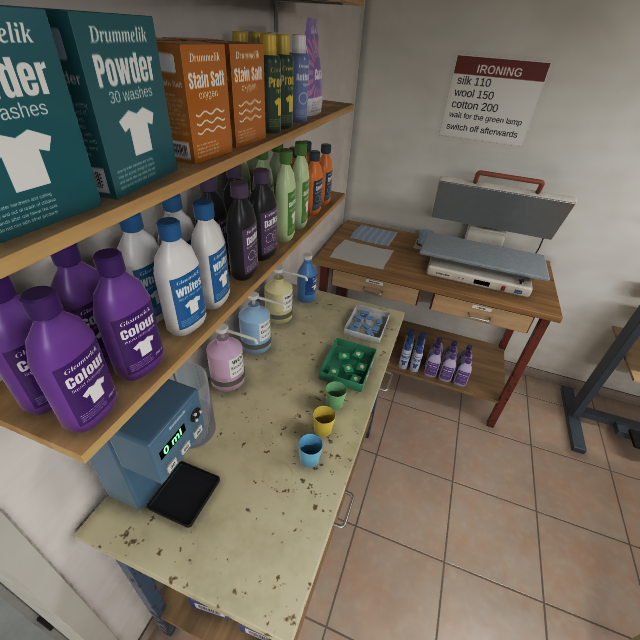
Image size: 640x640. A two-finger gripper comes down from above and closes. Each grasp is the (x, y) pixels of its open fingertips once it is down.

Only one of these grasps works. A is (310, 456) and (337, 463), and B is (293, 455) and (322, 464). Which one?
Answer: B

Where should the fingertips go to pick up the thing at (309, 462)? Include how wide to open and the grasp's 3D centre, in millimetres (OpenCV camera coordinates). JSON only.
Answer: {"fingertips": [[295, 454], [322, 462]], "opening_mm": 77, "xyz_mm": [-30, 381, 1050]}

